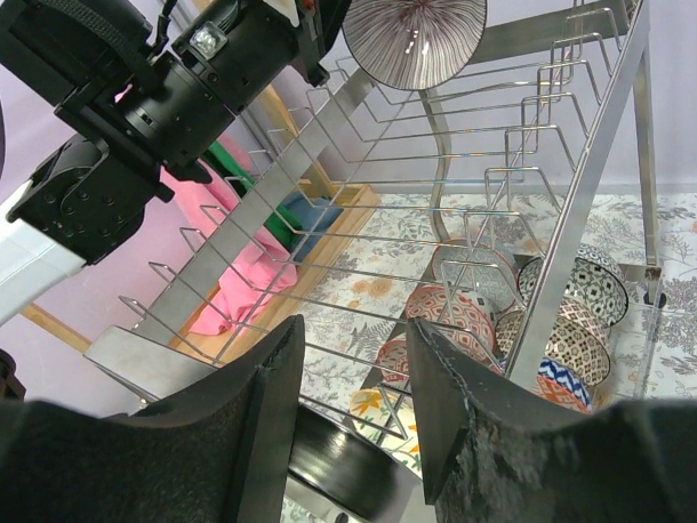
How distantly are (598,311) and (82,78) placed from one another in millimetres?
478

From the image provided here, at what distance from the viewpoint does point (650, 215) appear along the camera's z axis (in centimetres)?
43.7

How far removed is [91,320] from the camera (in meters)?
0.821

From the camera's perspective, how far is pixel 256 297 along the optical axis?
2.676ft

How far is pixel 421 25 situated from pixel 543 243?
417 millimetres

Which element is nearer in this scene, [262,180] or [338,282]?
[262,180]

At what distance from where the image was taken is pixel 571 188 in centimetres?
22.1

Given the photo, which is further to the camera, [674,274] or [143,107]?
[674,274]

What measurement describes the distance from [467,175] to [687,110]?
344 mm

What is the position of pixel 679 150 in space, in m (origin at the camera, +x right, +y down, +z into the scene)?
(0.462, -0.156, 0.609)

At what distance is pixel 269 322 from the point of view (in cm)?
78.5

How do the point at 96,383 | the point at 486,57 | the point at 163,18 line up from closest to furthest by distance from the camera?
the point at 163,18 < the point at 486,57 < the point at 96,383

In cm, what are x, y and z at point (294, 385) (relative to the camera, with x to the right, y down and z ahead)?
(-1.4, 3.3, 11.8)

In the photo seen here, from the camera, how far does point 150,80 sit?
0.261 metres

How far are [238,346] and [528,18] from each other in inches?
24.33

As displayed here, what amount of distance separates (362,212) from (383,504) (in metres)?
0.804

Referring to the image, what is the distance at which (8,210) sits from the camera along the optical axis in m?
0.277

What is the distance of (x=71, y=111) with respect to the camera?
0.250 meters

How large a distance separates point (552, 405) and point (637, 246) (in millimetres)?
634

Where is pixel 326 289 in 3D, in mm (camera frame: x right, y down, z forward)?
(-41, 52, 830)

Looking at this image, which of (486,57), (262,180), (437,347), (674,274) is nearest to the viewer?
(437,347)

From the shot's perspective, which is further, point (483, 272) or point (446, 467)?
point (483, 272)

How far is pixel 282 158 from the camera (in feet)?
1.269
